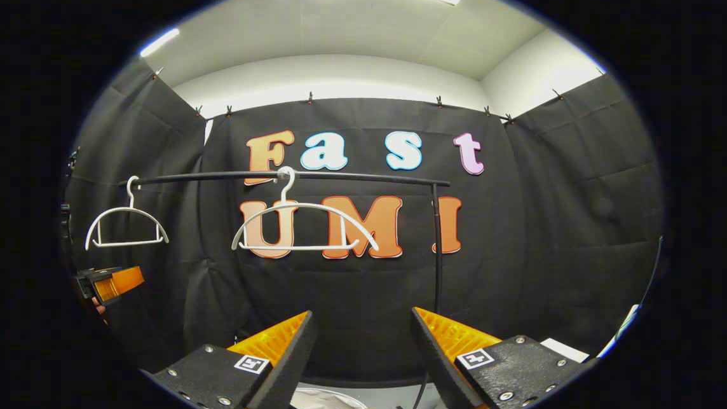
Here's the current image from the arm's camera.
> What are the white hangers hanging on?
a black rail
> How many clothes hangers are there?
two
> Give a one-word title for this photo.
Hangers
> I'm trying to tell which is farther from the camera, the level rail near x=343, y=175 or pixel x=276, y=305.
pixel x=276, y=305
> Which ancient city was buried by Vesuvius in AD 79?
Pompeii
